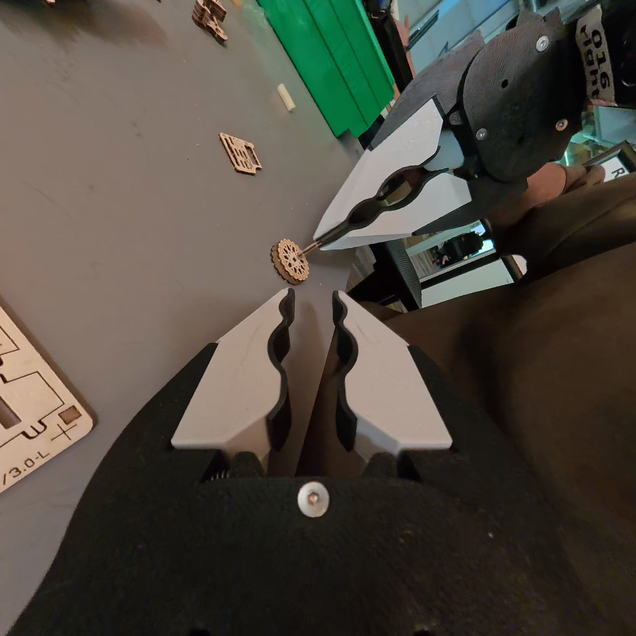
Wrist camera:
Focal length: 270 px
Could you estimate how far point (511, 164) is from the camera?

about 15.7 centimeters

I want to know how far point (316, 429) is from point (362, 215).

about 20.2 centimeters

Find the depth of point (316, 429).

about 20.5 centimeters

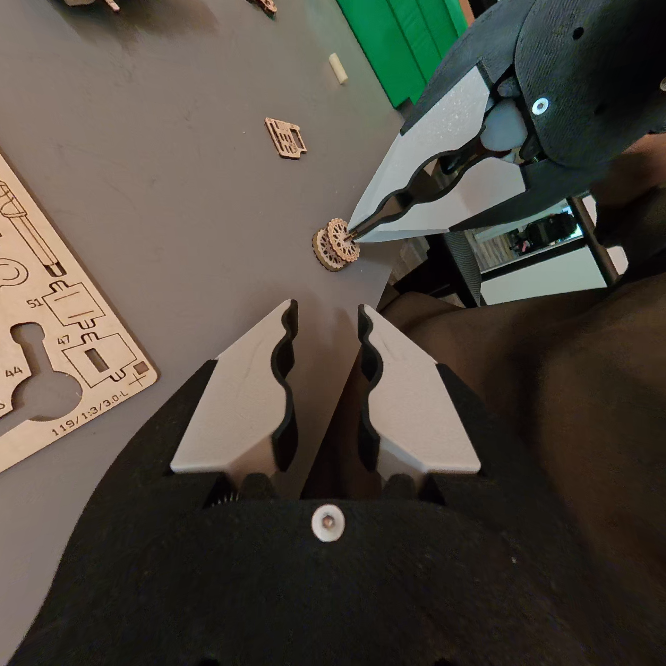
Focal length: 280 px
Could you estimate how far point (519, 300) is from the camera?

about 28.7 centimeters

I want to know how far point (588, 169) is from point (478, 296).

about 31.5 centimeters

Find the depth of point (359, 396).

about 21.2 centimeters

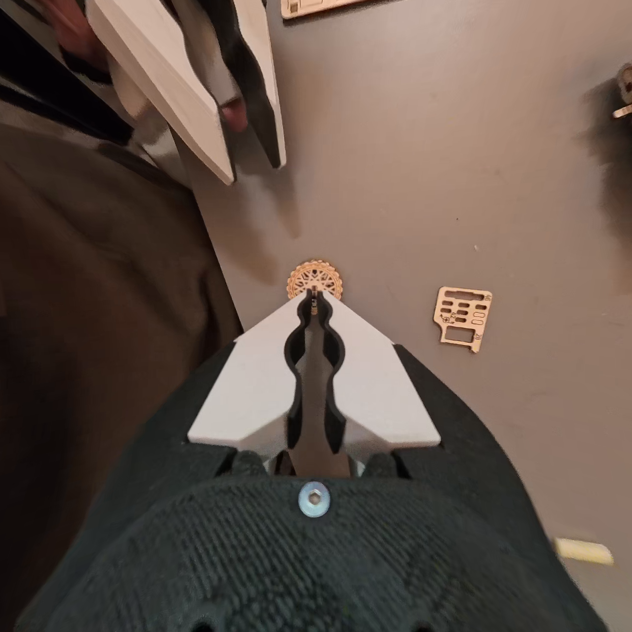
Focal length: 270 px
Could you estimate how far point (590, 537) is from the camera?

about 16.8 centimeters

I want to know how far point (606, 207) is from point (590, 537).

about 20.0 centimeters

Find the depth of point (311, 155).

about 16.5 centimeters

